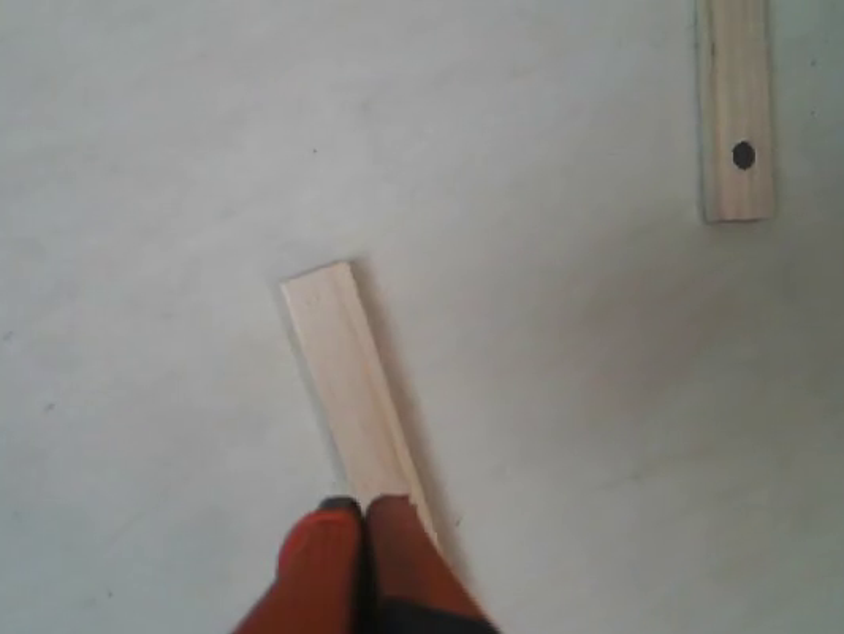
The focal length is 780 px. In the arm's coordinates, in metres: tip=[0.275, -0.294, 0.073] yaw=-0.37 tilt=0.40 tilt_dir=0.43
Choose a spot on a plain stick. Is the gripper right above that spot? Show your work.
Plain stick: pixel (349, 371)
Spot straight below the gripper: (278, 452)
Error right in the image ~ 0.018 m
Error up in the image ~ 0.019 m
Image right, in the arm's axes = (cos(yaw), sin(yaw)) = (cos(-0.37), sin(-0.37)) = (0.932, -0.362)
Image up, in the arm's axes = (-sin(yaw), cos(yaw)) = (0.362, 0.932)
Move = error right * image right + error up * image up = 0.018 * (0.932, -0.362) + 0.019 * (0.362, 0.932) = (0.024, 0.011) m
Goal = tip + move = (0.275, -0.294) + (0.024, 0.011) = (0.299, -0.283) m
Distance to move = sqrt(0.024**2 + 0.011**2) = 0.026 m
Lined up (within 0.02 m)? 0.026 >= 0.02, so no
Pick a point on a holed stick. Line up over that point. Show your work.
Holed stick: pixel (735, 95)
Spot straight below the gripper: (278, 452)
Error right in the image ~ 0.124 m
Error up in the image ~ 0.091 m
Image right, in the arm's axes = (cos(yaw), sin(yaw)) = (cos(-0.37), sin(-0.37)) = (0.932, -0.362)
Image up, in the arm's axes = (-sin(yaw), cos(yaw)) = (0.362, 0.932)
Move = error right * image right + error up * image up = 0.124 * (0.932, -0.362) + 0.091 * (0.362, 0.932) = (0.149, 0.040) m
Goal = tip + move = (0.275, -0.294) + (0.149, 0.040) = (0.424, -0.254) m
Distance to move = sqrt(0.149**2 + 0.040**2) = 0.154 m
Lined up to begin with (within 0.02 m)? 0.154 >= 0.02, so no
